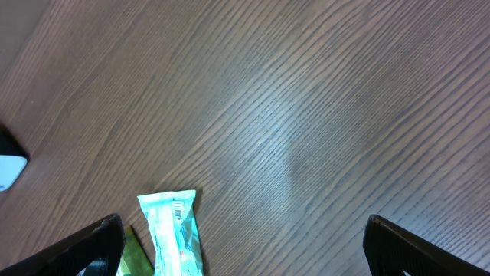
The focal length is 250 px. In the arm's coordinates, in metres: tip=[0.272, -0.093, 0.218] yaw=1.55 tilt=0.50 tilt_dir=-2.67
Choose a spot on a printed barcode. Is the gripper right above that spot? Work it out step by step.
Printed barcode: at (178, 204)
Where the gripper would land: (288, 165)
Error right in the image ≈ -0.143 m
Error up in the image ≈ -0.054 m
Image right, in the arm's axes = (cos(yaw), sin(yaw)) = (cos(1.55), sin(1.55)) = (0.021, 1.000)
Image up, in the arm's axes = (-sin(yaw), cos(yaw)) = (-1.000, 0.021)
Move = error right × image right + error up × image up = -0.143 × (0.021, 1.000) + (-0.054) × (-1.000, 0.021) = (0.051, -0.144) m
Target = tip + move = (0.272, -0.093) + (0.051, -0.144) = (0.323, -0.237) m
Distance to move = √(0.051² + (-0.144)²) = 0.153 m
Lined up (within 0.02 m)? 0.153 ≥ 0.02, so no
